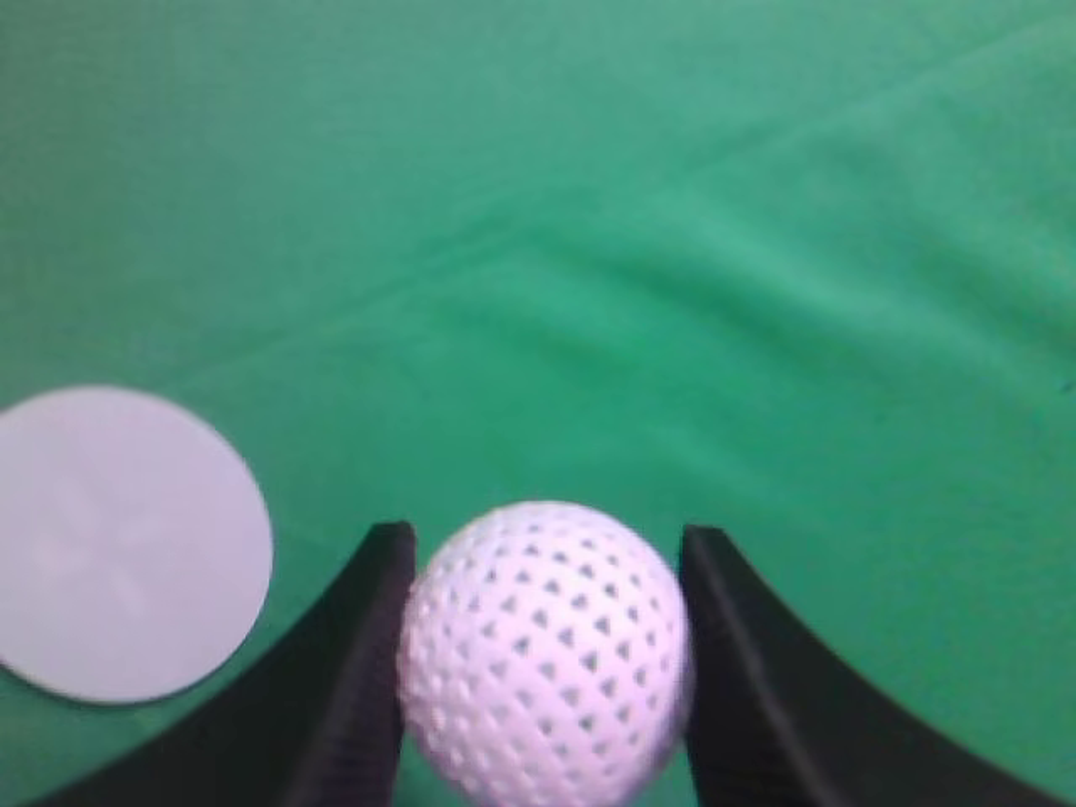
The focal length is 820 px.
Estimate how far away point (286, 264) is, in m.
0.280
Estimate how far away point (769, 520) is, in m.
0.266
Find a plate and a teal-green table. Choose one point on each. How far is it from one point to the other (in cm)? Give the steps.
Plate: at (118, 540), depth ≈ 29.5 cm
Teal-green table: at (708, 253), depth ≈ 25.9 cm
Offset across the image ≈ 22.4 cm
Depth offset = 29.5 - 25.9 = 3.6 cm
Straight-line distance = √(offset across the image² + depth offset²) = √(22.4² + 3.6²) = 22.7 cm
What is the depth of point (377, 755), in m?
0.089
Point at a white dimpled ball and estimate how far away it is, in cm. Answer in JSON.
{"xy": [547, 654], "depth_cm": 9.1}
